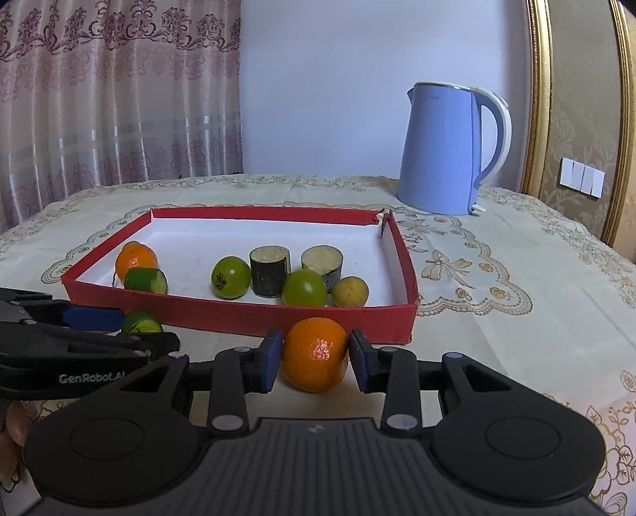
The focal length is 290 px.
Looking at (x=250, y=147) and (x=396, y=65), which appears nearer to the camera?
(x=396, y=65)

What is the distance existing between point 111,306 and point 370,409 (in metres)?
0.215

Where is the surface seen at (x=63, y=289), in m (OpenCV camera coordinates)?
(-0.284, 0.028, 0.244)

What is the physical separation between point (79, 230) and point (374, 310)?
509mm

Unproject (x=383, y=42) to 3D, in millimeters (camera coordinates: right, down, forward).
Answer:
(257, -835, 868)

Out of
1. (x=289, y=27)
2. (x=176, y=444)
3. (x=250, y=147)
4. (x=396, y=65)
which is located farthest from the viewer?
(x=250, y=147)

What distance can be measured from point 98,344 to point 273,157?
131.6 centimetres

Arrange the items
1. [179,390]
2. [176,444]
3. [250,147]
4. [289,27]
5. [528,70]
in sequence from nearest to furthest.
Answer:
[176,444] → [179,390] → [528,70] → [289,27] → [250,147]

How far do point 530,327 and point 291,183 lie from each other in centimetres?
51.2

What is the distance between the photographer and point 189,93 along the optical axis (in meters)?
1.054

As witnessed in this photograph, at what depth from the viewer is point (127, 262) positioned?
24.2 centimetres

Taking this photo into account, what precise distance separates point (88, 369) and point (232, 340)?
4.71 inches

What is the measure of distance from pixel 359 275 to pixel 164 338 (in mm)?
187

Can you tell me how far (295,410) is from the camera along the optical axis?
15.0cm

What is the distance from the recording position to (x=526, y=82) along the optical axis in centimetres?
64.5

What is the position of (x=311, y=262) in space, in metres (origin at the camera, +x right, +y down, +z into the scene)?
(-0.004, -0.002, 0.246)

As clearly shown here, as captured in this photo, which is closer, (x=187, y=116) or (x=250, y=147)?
(x=187, y=116)

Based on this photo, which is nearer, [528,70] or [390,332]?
[390,332]

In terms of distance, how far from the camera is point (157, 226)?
1.219 ft

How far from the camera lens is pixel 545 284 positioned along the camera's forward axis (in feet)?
0.897

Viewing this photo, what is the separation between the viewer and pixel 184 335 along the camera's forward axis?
0.203 m

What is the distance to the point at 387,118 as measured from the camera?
102.0cm

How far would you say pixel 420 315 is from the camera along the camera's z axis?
0.232m
